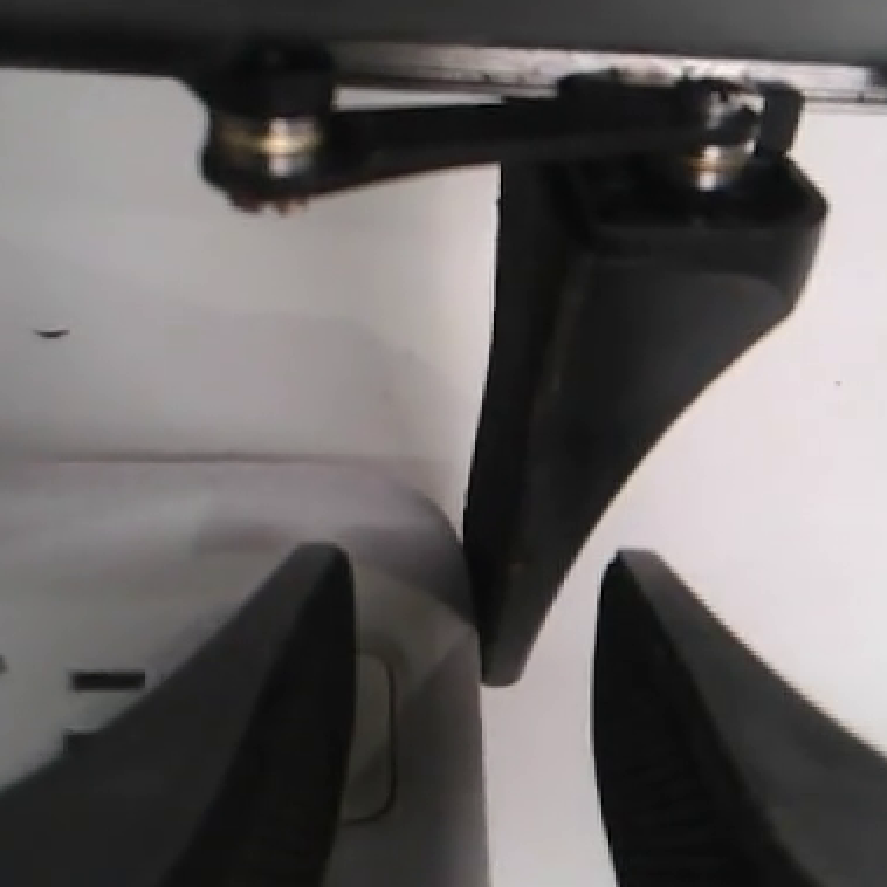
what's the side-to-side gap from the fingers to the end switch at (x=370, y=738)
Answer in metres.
Left 0.012 metres.
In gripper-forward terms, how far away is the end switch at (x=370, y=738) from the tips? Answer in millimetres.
6 millimetres.
